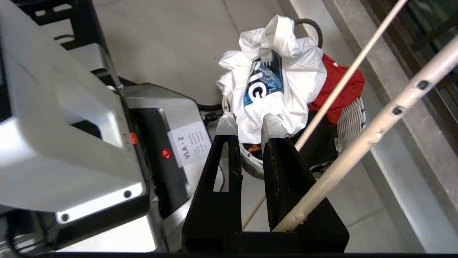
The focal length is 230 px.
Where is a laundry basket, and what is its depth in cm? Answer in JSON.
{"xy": [350, 125], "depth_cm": 62.8}
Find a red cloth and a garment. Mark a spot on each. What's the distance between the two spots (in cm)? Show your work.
Red cloth: at (350, 93), depth ≈ 57.6 cm
Garment: at (271, 83), depth ≈ 53.8 cm
Gap across the image ≈ 20.6 cm
Depth gap = 57.6 - 53.8 = 3.8 cm
Distance = sqrt(gap across the image^2 + depth gap^2) = sqrt(20.6^2 + 3.8^2) = 20.9 cm
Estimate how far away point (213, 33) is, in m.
1.017
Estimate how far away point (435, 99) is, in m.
0.654
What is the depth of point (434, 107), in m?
0.665
